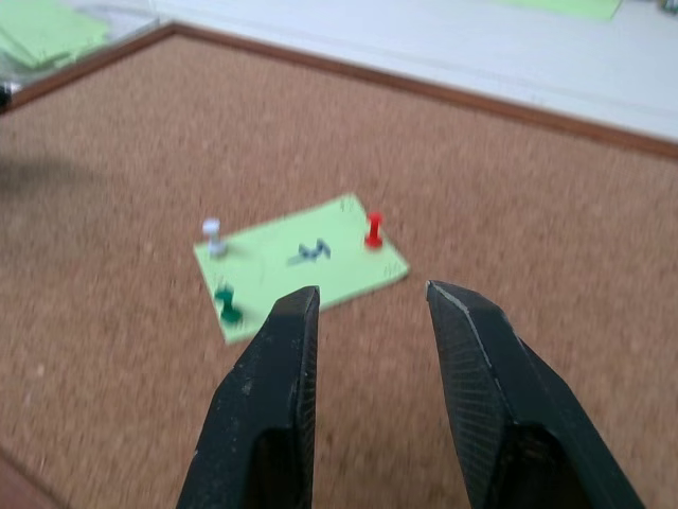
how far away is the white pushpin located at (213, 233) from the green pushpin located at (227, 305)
Straight line: 3.2 cm.
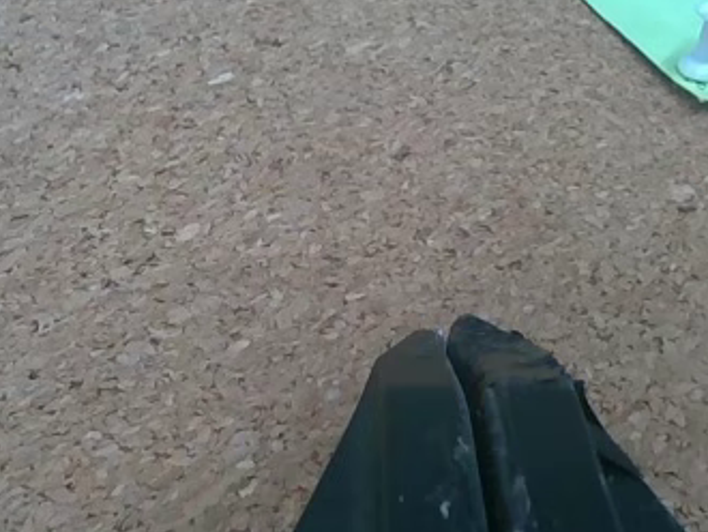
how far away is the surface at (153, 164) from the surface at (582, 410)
Straight line: 8.2 cm.
